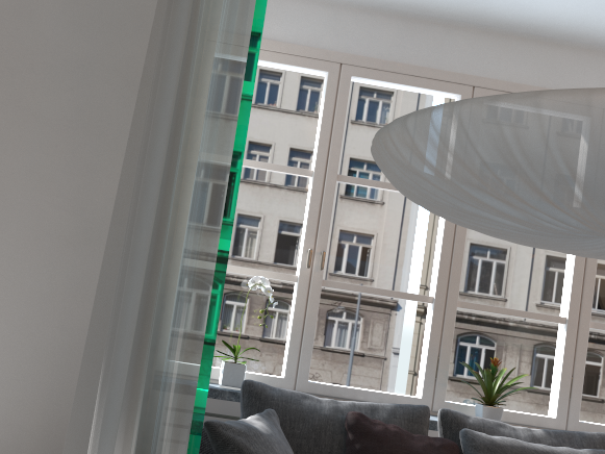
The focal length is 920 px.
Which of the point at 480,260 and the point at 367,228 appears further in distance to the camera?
the point at 367,228

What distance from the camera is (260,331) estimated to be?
196 ft

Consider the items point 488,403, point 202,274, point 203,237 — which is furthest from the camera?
point 488,403

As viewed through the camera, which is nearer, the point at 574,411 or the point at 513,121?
the point at 513,121

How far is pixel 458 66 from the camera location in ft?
15.6

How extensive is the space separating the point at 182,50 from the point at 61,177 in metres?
1.80

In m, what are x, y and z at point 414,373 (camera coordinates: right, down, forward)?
(6.55, 8.58, 54.57)

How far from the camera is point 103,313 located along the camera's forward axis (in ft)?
5.68

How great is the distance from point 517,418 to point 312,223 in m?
1.40

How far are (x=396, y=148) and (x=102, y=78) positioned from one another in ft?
5.63

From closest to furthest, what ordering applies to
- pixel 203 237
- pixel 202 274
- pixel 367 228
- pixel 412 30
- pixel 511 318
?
1. pixel 202 274
2. pixel 203 237
3. pixel 412 30
4. pixel 511 318
5. pixel 367 228

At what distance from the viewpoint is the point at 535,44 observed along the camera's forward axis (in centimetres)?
484

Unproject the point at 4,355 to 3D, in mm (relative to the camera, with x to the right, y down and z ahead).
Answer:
(-1115, 482, 3372)

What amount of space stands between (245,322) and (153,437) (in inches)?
2307

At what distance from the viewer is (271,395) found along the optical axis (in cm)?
387

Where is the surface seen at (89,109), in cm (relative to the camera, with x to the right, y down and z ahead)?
(-82, -45, 350)

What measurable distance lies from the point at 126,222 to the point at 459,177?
2.51 ft

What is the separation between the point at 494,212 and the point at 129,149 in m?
0.90

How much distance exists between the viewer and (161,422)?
1.36 m

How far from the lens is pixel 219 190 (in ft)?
2.58

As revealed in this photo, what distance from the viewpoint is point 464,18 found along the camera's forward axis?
4709mm

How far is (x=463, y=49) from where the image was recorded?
15.7 ft

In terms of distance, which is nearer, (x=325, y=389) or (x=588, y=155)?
(x=588, y=155)
